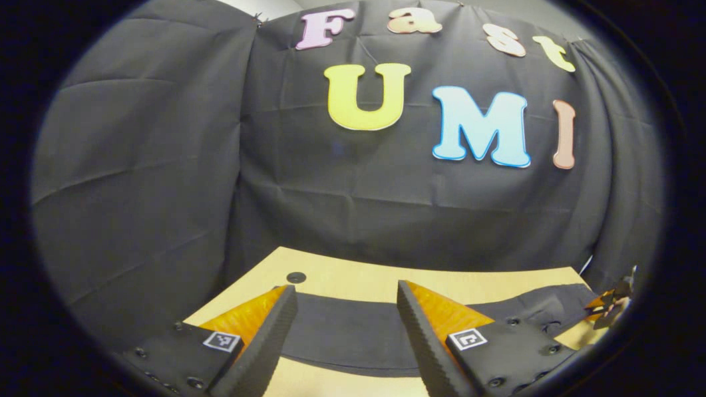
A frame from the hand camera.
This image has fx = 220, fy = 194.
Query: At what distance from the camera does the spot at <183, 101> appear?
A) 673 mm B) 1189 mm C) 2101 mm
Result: A
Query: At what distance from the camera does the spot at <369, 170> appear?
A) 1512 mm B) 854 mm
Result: B
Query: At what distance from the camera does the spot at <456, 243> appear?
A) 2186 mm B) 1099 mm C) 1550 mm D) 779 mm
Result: D
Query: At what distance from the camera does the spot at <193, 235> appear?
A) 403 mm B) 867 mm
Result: B
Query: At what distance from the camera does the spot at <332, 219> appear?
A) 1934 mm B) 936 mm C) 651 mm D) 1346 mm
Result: B
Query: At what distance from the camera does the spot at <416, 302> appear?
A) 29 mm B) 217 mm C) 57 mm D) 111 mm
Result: D
